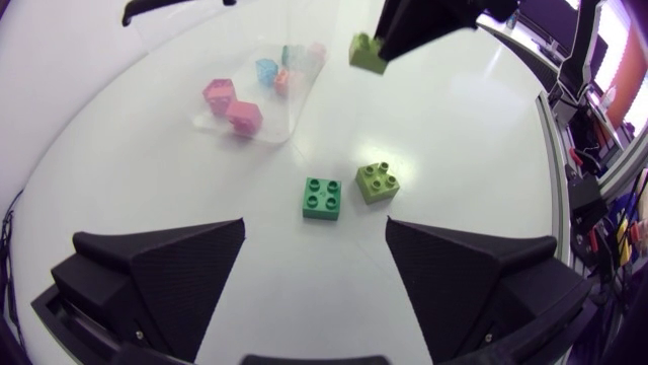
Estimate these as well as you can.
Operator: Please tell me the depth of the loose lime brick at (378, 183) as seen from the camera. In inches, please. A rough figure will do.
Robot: About 8 inches from the camera.
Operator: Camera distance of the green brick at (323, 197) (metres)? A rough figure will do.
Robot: I'd say 0.20 metres.
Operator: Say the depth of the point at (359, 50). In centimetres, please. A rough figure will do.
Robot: 17 centimetres.
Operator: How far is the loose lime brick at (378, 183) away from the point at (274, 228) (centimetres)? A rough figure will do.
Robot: Straight line: 10 centimetres.
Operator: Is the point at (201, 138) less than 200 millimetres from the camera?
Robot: No
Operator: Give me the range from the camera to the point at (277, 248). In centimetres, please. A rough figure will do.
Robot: I'd estimate 19 centimetres.
